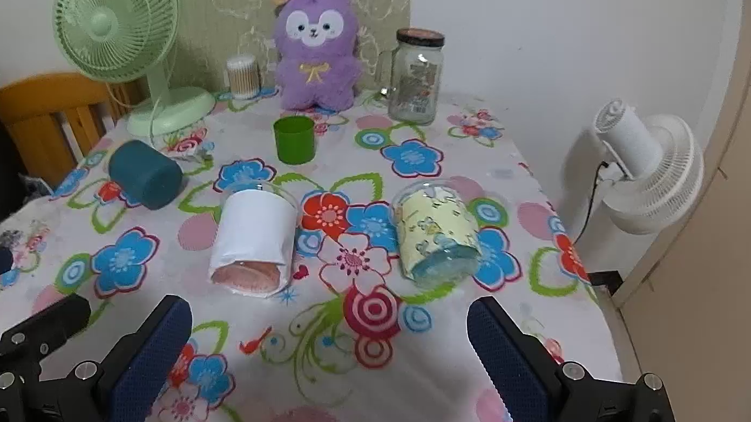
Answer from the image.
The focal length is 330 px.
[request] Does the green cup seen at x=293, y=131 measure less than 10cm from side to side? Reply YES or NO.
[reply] YES.
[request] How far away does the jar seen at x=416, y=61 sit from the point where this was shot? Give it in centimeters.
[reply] 43.6cm.
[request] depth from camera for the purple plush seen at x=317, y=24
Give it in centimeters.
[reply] 47.1cm.
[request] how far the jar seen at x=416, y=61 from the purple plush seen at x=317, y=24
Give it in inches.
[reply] 6.6in.
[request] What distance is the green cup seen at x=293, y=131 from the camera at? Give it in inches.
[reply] 17.0in.
